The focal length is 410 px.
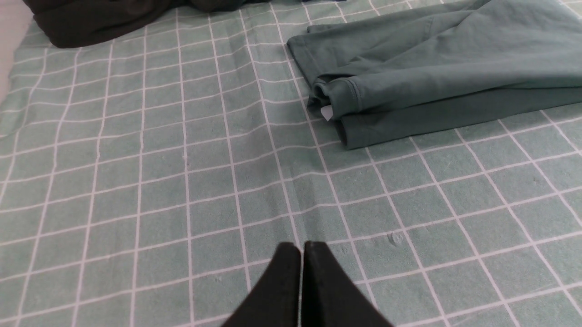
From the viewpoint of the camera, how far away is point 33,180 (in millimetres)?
437

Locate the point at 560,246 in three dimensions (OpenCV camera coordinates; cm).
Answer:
(21.7, 6.3, 33.4)

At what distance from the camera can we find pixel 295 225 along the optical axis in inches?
14.56

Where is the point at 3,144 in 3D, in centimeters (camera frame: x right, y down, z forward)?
(-33.3, -2.8, 47.4)

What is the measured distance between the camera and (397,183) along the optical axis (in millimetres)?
389

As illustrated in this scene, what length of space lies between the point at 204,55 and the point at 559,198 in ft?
1.454

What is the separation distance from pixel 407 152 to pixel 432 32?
0.178m

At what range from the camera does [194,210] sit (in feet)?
1.284

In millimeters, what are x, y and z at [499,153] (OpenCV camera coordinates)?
(201, -15, 401)

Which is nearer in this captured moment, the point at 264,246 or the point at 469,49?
the point at 264,246

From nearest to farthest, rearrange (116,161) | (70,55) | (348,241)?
(348,241), (116,161), (70,55)

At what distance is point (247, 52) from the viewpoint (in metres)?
0.549

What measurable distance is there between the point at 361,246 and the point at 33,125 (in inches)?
16.08

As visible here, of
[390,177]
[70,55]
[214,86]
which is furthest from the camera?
[70,55]

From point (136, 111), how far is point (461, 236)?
384mm

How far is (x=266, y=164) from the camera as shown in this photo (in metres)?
0.419

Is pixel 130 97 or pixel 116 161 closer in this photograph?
pixel 116 161

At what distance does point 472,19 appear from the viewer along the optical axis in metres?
0.490

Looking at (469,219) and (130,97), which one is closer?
(469,219)

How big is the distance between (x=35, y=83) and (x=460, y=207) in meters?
0.544

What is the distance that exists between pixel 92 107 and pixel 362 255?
376mm

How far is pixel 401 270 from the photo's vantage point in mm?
334

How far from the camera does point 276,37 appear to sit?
56.8 cm
